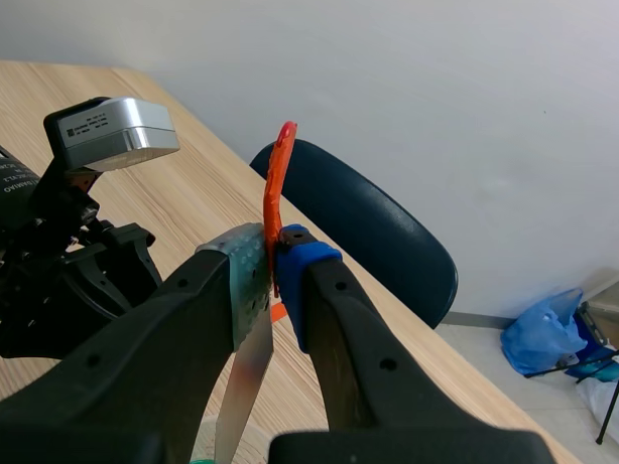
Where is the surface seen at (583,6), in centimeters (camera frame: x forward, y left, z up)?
(91.5, -64.6, 53.3)

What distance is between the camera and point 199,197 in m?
0.604

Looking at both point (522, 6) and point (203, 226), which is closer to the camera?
point (203, 226)

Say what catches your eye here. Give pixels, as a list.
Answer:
- strip (242, 395)

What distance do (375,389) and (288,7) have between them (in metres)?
0.911

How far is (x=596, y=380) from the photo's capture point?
1759 millimetres

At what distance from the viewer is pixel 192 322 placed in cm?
8.4

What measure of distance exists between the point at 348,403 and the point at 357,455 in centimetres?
2.6

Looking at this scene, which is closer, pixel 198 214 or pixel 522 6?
pixel 198 214

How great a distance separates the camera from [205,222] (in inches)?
22.27

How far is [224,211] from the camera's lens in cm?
60.1

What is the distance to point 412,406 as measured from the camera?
0.189 ft

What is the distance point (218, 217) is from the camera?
0.585 m

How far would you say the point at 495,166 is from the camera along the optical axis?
47.05 inches

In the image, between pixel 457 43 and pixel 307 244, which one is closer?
pixel 307 244

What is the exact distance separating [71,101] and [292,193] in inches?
16.20

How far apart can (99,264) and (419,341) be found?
0.444 metres

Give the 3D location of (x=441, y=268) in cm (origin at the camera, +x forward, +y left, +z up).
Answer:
(61.0, -20.3, -5.6)
